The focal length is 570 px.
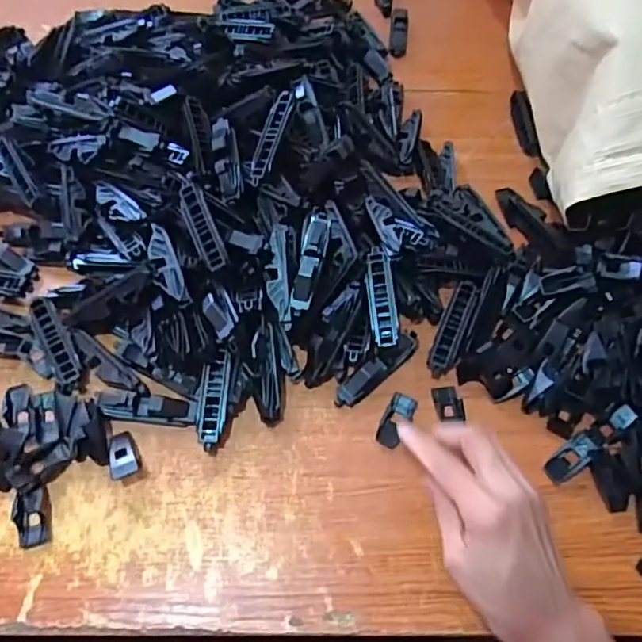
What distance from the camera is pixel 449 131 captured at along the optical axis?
0.568 meters

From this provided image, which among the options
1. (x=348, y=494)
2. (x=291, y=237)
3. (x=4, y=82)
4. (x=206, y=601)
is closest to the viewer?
(x=206, y=601)

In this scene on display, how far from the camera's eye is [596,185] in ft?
1.353

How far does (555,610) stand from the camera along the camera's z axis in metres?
0.303

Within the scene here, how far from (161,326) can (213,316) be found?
1.50 inches

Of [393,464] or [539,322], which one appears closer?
[393,464]

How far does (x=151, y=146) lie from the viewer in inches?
18.00

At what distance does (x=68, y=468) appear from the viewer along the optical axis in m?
0.397

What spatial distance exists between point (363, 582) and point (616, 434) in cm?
20.9

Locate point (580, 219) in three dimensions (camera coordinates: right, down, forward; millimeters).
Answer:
(200, -78, 437)

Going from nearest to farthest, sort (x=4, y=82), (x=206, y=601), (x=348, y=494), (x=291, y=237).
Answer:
(x=206, y=601), (x=348, y=494), (x=291, y=237), (x=4, y=82)

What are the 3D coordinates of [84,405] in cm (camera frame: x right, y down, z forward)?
(-16.7, 6.0, 40.2)

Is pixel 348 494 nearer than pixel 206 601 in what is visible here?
No

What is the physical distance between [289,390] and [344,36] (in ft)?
1.264

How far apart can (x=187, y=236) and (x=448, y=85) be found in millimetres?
344

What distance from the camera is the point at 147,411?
404 millimetres

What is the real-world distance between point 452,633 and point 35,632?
25.4 cm

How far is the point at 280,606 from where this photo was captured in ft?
1.163

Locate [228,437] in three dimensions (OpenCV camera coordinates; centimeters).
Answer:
(-6.6, 8.4, 40.9)

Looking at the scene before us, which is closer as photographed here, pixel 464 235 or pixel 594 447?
pixel 594 447

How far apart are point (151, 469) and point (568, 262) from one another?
358mm

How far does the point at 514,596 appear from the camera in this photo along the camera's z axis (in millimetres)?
303

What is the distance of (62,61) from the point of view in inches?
21.49
